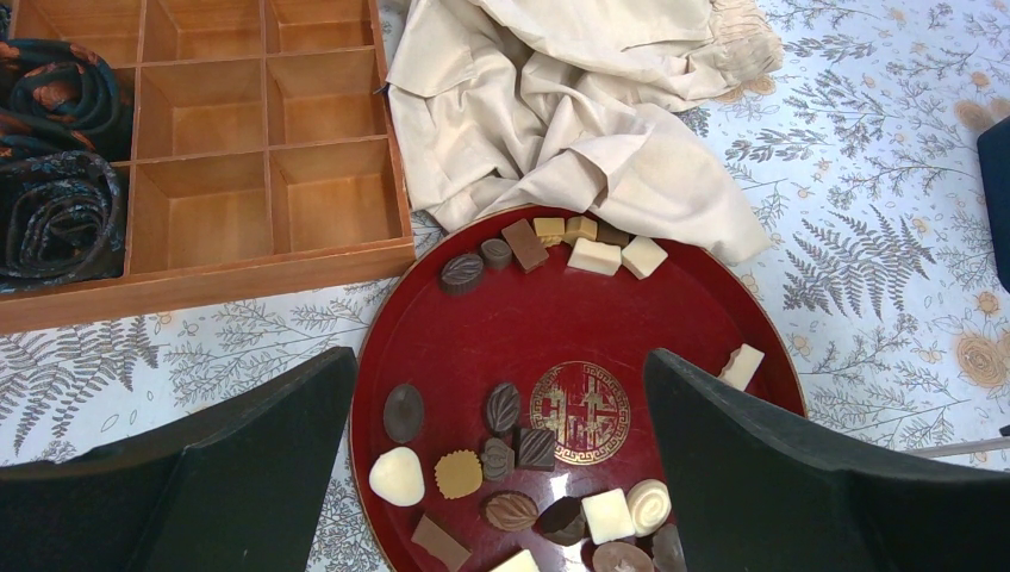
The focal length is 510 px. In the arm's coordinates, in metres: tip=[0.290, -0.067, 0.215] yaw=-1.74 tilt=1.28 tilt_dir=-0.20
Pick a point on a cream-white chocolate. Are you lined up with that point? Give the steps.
Cream-white chocolate: at (604, 507)
Spot straight below the gripper: (474, 442)
Gap right in the image ≈ 0.080 m
Gap up in the image ≈ -0.039 m
Image right, in the arm's axes = (cos(yaw), sin(yaw)) = (cos(-1.74), sin(-1.74)) = (-0.168, -0.986)
Image up, in the arm's axes = (-sin(yaw), cos(yaw)) = (0.986, -0.168)
Move = gap right × image right + gap up × image up = 0.080 × (-0.168, -0.986) + (-0.039) × (0.986, -0.168) = (-0.052, -0.072) m
New position = tip + move = (0.290, -0.067) + (-0.052, -0.072) = (0.238, -0.139) m
Distance to move = √((-0.052)² + (-0.072)²) = 0.089 m
Lined up (within 0.02 m)? 0.089 ≥ 0.02, so no
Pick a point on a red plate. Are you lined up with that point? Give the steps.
Red plate: at (559, 324)
Spot straight below the gripper: (474, 442)
Gap right in the image ≈ 0.058 m
Gap up in the image ≈ 0.083 m
Image right, in the arm's axes = (cos(yaw), sin(yaw)) = (cos(-1.74), sin(-1.74)) = (-0.168, -0.986)
Image up, in the arm's axes = (-sin(yaw), cos(yaw)) = (0.986, -0.168)
Move = gap right × image right + gap up × image up = 0.058 × (-0.168, -0.986) + 0.083 × (0.986, -0.168) = (0.072, -0.071) m
New position = tip + move = (0.290, -0.067) + (0.072, -0.071) = (0.362, -0.138) m
Distance to move = √(0.072² + (-0.071)²) = 0.101 m
Lined up (within 0.02 m)? 0.101 ≥ 0.02, so no
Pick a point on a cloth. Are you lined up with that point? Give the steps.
Cloth: at (61, 191)
Spot straight below the gripper: (474, 442)
Gap right in the image ≈ -0.269 m
Gap up in the image ≈ 0.143 m
Image right, in the arm's axes = (cos(yaw), sin(yaw)) = (cos(-1.74), sin(-1.74)) = (-0.168, -0.986)
Image up, in the arm's axes = (-sin(yaw), cos(yaw)) = (0.986, -0.168)
Move = gap right × image right + gap up × image up = -0.269 × (-0.168, -0.986) + 0.143 × (0.986, -0.168) = (0.186, 0.241) m
New position = tip + move = (0.290, -0.067) + (0.186, 0.241) = (0.476, 0.174) m
Distance to move = √(0.186² + 0.241²) = 0.304 m
Lined up (within 0.02 m)? 0.304 ≥ 0.02, so no
